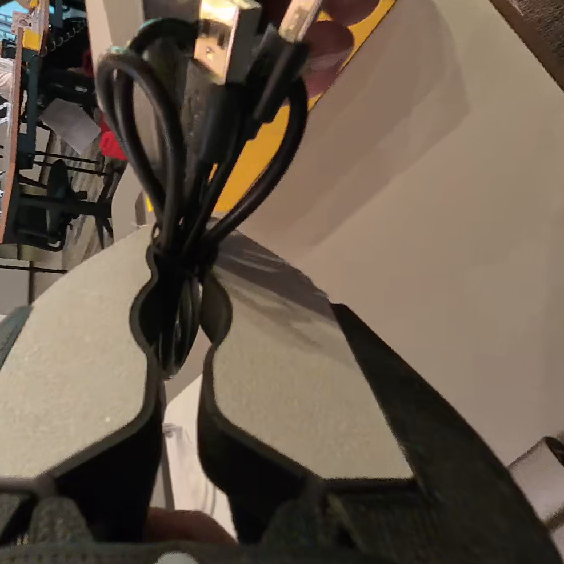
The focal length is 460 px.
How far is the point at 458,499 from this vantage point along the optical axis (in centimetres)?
6.8

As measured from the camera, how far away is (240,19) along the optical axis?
0.073 m

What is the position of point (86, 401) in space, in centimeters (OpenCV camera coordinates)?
(-3.2, 1.9, 6.9)

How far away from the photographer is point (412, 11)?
0.355 meters

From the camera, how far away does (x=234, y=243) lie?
113mm

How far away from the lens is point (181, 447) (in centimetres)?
59.2

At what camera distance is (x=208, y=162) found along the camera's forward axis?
8.9 centimetres

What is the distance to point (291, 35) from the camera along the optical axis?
7.6 centimetres

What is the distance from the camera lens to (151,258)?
10.3 centimetres

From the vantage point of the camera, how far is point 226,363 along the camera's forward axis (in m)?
0.081
